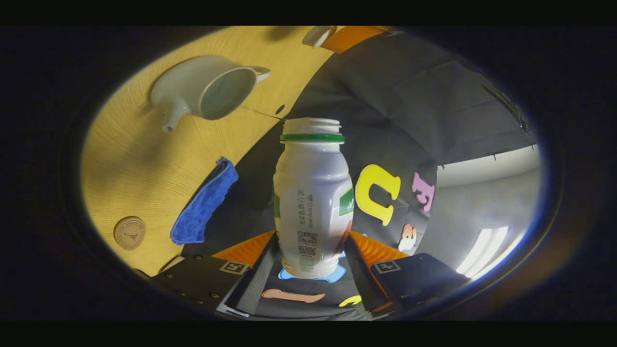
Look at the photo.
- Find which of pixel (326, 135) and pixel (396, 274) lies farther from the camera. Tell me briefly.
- Pixel (326, 135) is the farther one.
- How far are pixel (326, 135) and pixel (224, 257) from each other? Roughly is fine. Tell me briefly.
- Close to 11 centimetres.
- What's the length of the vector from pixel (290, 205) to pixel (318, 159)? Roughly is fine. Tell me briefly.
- ~4 centimetres
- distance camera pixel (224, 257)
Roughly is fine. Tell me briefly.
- It's about 9 centimetres away.
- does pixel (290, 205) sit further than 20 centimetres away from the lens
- No.
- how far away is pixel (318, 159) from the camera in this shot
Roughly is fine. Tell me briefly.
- Looks like 9 centimetres.
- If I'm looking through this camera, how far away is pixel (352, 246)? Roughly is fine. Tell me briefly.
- 12 centimetres from the camera.
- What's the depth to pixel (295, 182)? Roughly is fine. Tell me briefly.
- 9 centimetres or so.
